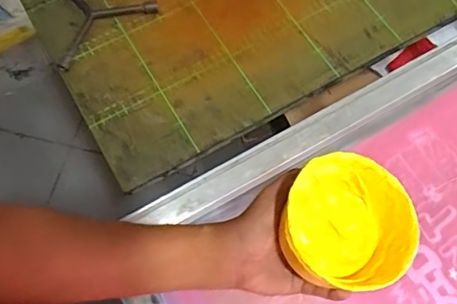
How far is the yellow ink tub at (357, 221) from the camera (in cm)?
44.2
